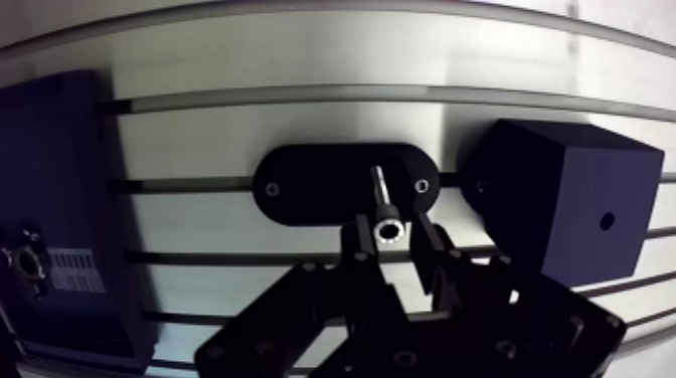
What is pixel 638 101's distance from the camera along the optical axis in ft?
0.654

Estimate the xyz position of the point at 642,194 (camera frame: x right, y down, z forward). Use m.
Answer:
(0.164, 0.001, 0.148)

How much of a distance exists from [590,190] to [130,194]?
0.255 m

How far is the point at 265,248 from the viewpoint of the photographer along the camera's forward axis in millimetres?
233

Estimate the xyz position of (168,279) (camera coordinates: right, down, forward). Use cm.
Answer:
(-10.4, 5.9, 24.1)

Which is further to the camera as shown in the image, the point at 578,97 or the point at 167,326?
the point at 167,326

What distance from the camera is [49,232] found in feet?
0.728

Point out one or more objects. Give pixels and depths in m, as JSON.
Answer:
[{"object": "black oval holder plate", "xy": [311, 186], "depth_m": 0.205}, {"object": "slotted aluminium table", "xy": [301, 51], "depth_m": 0.194}, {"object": "silver socket-head bolt", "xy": [384, 206], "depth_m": 0.176}, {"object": "black block", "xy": [563, 191], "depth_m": 0.147}]

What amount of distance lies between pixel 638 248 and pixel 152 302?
0.312 m

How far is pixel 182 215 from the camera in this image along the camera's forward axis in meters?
0.225

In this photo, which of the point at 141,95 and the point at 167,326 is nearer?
the point at 141,95

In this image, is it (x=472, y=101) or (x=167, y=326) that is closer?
(x=472, y=101)

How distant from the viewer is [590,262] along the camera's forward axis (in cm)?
16.1

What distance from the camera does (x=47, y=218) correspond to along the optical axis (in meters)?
0.219

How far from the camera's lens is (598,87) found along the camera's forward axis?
198mm

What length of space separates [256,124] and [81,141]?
0.101 m

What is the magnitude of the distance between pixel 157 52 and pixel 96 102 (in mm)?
50

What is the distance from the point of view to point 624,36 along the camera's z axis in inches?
7.49
